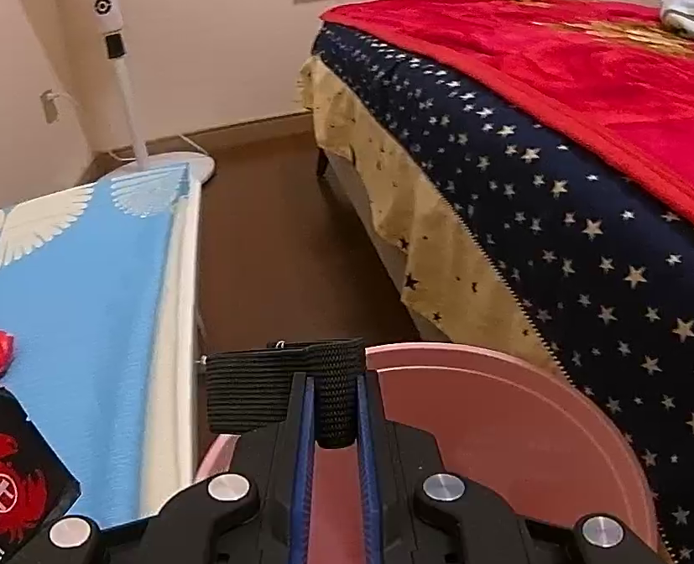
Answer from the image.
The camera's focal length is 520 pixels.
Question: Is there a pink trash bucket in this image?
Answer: yes

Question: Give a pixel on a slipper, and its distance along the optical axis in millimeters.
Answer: I'd need a view that shows the slipper, and this one doesn't.

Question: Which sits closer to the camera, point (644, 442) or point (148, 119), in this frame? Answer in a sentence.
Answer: Point (644, 442) is the nearer one.

